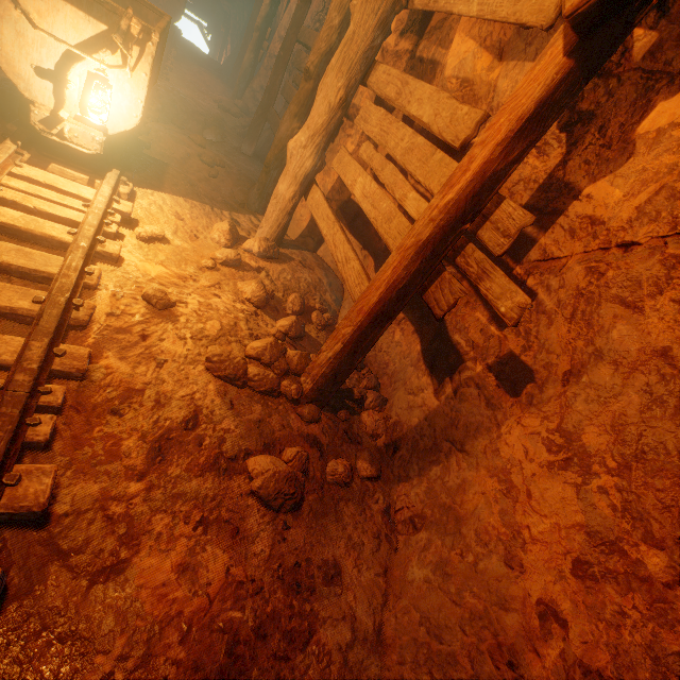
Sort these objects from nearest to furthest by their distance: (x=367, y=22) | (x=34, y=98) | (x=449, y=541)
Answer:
(x=449, y=541), (x=34, y=98), (x=367, y=22)

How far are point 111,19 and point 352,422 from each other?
372cm

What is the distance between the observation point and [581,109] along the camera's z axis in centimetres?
207

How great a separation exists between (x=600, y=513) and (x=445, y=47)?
3.91 meters

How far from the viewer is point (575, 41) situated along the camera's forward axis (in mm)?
1445

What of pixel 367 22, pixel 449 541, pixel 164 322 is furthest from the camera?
pixel 367 22

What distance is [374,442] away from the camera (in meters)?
3.00

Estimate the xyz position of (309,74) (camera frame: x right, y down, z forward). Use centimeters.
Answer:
(-38, -333, 427)

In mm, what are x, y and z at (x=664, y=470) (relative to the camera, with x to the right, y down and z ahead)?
(1329, 533, 1393)

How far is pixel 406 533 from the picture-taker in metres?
2.21

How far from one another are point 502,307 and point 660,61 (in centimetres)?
152

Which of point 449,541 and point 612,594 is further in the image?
point 449,541

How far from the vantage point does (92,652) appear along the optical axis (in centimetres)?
134

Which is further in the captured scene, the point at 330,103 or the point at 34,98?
the point at 330,103

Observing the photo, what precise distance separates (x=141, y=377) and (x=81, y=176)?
2.50 metres

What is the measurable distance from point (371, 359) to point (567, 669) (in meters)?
2.72

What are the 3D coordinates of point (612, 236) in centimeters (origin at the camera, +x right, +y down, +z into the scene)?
(146, -55, 182)

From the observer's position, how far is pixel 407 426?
2.81m

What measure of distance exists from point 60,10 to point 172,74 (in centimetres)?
757

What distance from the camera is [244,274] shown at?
12.6ft

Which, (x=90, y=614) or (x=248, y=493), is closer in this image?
(x=90, y=614)

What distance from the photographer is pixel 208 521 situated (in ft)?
6.13

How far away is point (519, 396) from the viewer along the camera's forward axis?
211 centimetres
